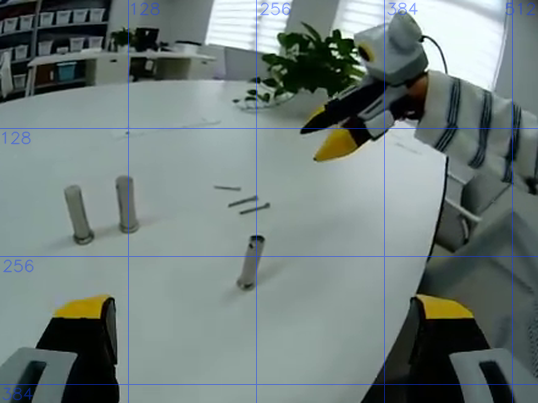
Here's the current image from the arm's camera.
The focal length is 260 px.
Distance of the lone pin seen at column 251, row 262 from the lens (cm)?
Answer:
22.7 cm
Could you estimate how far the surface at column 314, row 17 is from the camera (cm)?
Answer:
232.5 cm
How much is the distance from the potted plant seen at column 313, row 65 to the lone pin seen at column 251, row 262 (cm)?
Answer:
80.7 cm
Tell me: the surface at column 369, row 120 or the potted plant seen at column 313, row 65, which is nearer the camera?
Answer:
the surface at column 369, row 120
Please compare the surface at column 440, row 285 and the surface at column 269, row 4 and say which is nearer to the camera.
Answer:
the surface at column 440, row 285
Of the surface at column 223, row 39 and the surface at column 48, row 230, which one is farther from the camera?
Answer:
the surface at column 223, row 39
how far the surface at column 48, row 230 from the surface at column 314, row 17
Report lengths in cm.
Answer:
306.4 cm
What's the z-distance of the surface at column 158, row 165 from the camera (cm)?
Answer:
40.3 cm
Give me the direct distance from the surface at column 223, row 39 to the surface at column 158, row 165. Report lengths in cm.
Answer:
400.3 cm
